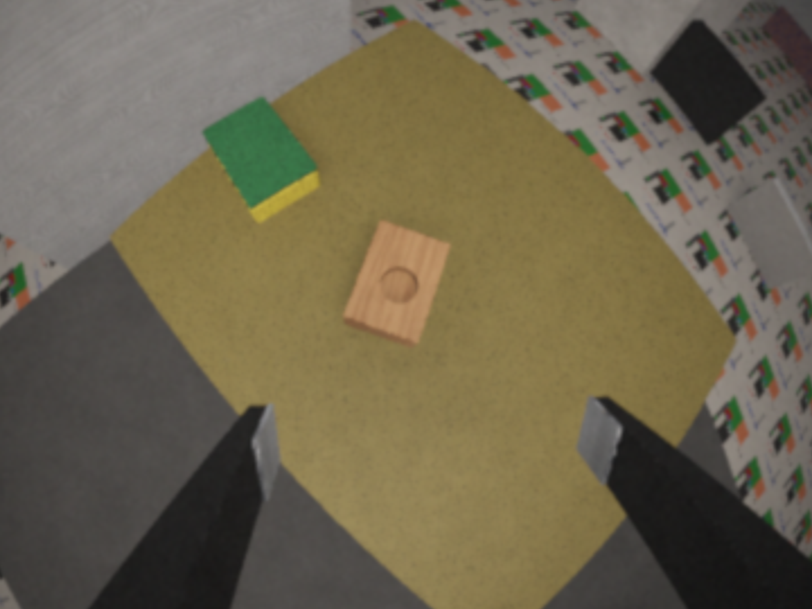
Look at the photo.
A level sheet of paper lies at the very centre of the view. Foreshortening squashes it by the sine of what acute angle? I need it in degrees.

76 degrees

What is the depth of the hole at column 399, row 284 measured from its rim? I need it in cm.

1.1 centimetres

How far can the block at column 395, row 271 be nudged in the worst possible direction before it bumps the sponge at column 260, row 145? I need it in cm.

6.9 centimetres

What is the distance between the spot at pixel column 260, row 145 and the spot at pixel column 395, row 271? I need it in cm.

15.4 centimetres

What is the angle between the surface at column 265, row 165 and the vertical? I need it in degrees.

90 degrees

